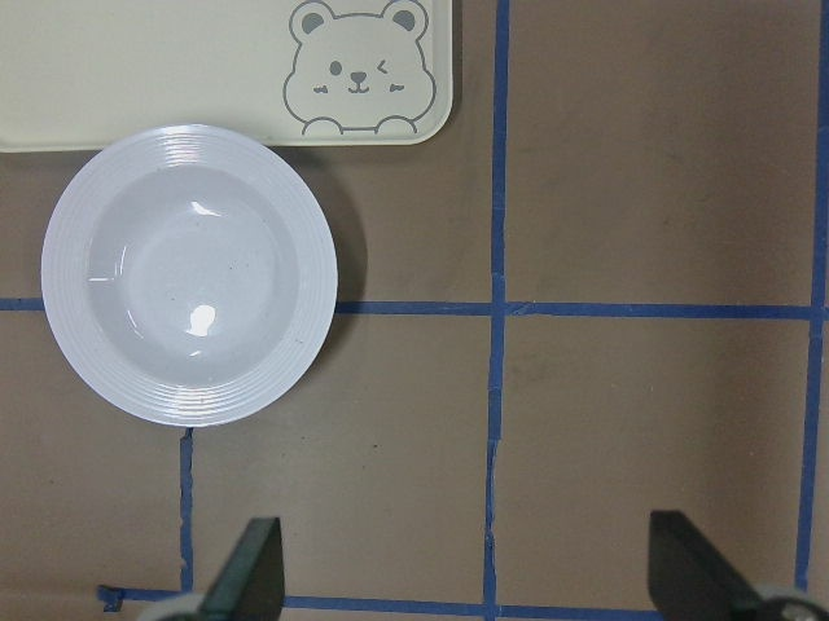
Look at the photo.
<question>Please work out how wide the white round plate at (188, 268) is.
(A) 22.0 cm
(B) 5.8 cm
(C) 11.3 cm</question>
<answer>(A) 22.0 cm</answer>
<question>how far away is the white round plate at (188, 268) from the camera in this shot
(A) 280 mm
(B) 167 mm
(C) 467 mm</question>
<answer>(C) 467 mm</answer>
